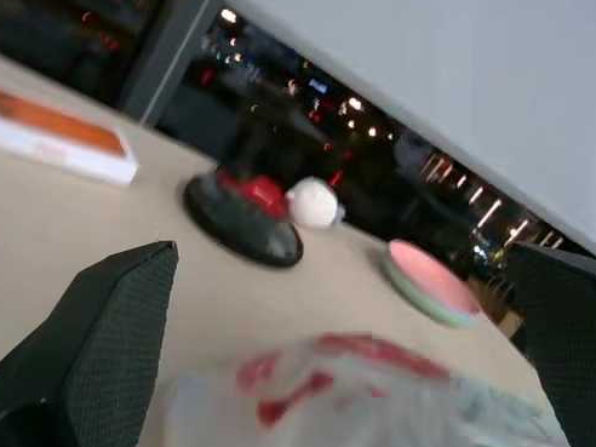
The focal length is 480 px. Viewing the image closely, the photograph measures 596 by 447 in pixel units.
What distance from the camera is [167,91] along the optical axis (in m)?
0.889

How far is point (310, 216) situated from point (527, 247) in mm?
625

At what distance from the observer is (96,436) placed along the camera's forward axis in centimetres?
6.5

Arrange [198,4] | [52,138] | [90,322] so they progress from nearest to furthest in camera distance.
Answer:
[90,322] → [52,138] → [198,4]

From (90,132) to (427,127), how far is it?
2.583 feet

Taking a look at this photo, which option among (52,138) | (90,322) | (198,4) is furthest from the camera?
(198,4)

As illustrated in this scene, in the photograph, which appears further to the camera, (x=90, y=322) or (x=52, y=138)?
(x=52, y=138)

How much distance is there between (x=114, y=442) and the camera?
7.0cm

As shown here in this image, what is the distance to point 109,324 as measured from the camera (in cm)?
6.9

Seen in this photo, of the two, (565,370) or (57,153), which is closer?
(565,370)

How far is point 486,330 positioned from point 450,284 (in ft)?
0.314

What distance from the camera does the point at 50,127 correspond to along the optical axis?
1.468 ft

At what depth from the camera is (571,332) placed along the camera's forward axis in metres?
0.081

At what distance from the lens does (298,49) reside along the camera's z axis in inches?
38.30

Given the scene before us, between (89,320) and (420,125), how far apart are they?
42.66 inches

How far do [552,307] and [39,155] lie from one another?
1.497 feet

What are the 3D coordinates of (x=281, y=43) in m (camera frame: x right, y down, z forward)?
(-0.033, -0.372, 0.988)

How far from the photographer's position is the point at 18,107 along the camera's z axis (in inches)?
17.43

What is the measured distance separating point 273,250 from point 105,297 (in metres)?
0.472

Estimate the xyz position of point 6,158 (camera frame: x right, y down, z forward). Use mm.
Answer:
(-251, -57, 410)

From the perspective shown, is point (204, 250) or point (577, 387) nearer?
point (577, 387)

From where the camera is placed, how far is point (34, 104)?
468 millimetres

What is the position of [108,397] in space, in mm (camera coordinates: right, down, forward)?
(-27, 25, 68)
